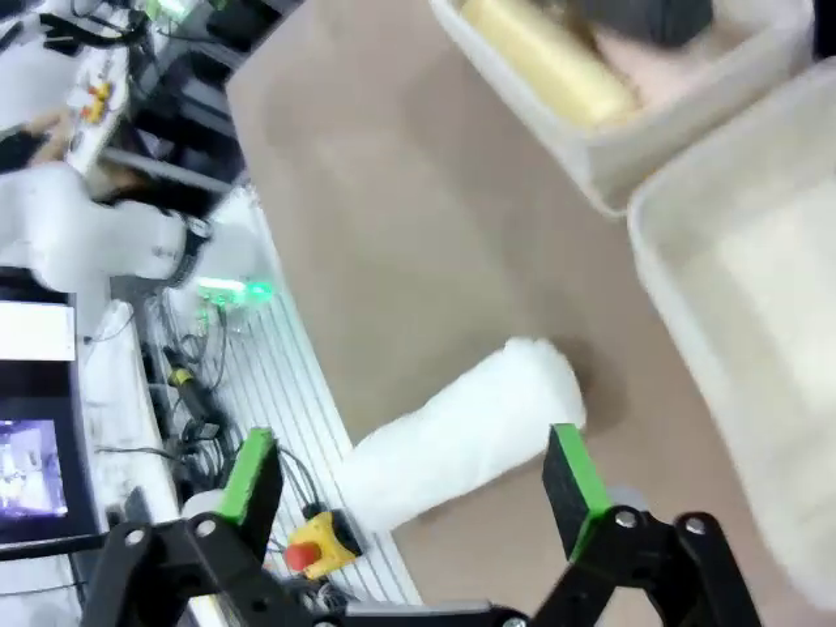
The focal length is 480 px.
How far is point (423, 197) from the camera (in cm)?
46.0
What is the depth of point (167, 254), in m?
0.649
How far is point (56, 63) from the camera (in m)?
2.557
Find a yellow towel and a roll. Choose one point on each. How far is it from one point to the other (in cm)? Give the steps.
Yellow towel: pixel (564, 72), depth ≈ 31.0 cm
Roll: pixel (483, 425), depth ≈ 32.0 cm
Gap in the image plane ≈ 26.5 cm
Depth gap = 32.0 - 31.0 = 1.0 cm
Total distance = √(gap in the image plane² + depth gap²) = √(26.5² + 1.0²) = 26.5 cm
